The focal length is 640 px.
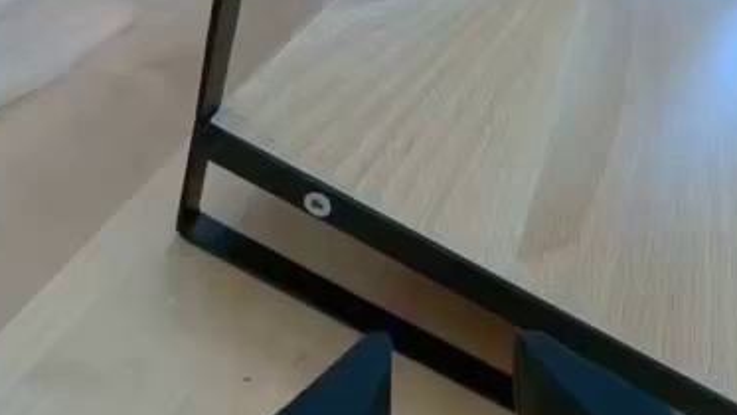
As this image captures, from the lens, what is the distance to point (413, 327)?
7.66 inches

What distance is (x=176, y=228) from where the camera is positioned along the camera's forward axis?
191 mm

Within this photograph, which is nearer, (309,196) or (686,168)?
(309,196)

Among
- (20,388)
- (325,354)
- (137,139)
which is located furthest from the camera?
(137,139)

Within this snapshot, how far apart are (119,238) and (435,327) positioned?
0.318ft

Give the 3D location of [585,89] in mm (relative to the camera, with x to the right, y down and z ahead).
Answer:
(80, -43, 236)

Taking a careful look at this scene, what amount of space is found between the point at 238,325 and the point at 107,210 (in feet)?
0.170

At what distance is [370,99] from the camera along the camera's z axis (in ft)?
0.631

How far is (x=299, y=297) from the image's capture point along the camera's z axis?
0.189 meters

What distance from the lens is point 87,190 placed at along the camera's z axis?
0.624 feet

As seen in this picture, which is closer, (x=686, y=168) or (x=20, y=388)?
(x=20, y=388)

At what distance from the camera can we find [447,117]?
0.195 meters

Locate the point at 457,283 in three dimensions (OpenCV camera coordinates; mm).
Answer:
(22, 19, 159)

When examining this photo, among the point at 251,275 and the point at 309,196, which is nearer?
the point at 309,196

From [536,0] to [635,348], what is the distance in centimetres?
15.9

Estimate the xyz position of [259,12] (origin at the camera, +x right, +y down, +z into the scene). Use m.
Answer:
(-0.046, -0.082, 0.277)

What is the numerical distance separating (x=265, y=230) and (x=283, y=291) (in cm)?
2.3

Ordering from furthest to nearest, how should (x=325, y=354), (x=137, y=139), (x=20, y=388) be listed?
(x=137, y=139), (x=325, y=354), (x=20, y=388)

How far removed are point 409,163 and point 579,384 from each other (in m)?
0.105

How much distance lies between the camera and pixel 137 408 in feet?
0.503

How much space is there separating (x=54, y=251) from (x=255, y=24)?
5.36 inches

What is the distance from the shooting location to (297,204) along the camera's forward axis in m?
0.160

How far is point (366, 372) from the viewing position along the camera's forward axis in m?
0.086
